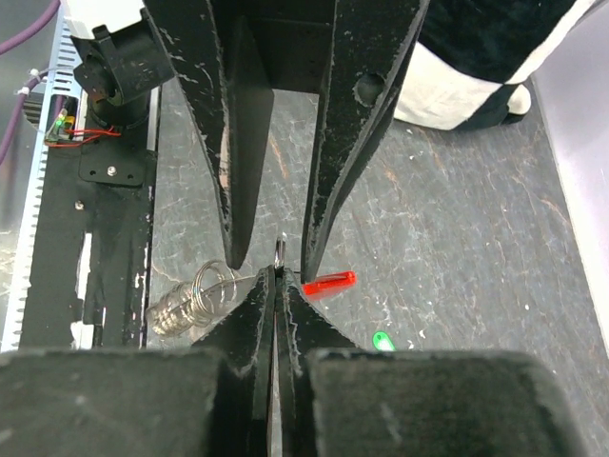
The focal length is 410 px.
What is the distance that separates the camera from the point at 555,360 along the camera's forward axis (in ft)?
2.070

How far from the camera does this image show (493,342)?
59.7 cm

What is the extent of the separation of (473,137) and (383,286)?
336 mm

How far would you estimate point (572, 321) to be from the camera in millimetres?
670

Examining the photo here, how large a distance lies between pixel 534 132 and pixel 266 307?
2.728 feet

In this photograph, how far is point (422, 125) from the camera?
2.138 feet

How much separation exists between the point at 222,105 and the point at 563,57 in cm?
91.2

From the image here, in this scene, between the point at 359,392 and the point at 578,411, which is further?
the point at 578,411

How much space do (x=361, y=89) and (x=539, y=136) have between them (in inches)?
31.70

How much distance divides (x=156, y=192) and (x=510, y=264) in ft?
1.757

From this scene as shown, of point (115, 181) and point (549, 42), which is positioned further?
point (549, 42)

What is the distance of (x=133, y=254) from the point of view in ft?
1.455

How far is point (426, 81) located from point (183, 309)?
431mm

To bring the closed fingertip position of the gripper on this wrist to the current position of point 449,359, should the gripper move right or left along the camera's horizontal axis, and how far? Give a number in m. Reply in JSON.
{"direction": "right", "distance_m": 0.022}

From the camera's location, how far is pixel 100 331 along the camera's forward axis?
0.409 metres

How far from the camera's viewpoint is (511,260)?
2.166 feet

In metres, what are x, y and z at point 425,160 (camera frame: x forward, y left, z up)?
(0.657, -0.189, 0.107)

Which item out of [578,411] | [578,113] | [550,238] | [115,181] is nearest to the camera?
[115,181]

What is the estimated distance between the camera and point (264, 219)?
519mm

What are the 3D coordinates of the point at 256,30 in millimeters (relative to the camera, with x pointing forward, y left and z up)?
(135, 16, 65)

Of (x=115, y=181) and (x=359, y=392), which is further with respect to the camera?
(x=115, y=181)

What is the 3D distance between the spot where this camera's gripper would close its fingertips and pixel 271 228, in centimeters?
37.1

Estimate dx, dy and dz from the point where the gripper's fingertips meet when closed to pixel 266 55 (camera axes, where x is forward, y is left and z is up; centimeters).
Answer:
(0.1, 0.3, 8.1)

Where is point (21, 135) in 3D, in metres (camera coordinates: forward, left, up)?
(0.435, 0.314, 0.103)

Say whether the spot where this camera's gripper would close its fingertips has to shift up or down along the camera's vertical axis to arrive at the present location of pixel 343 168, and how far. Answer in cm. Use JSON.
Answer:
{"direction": "up", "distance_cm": 3.6}

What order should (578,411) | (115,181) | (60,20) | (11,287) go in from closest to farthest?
(11,287) < (115,181) < (60,20) < (578,411)

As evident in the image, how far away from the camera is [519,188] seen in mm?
720
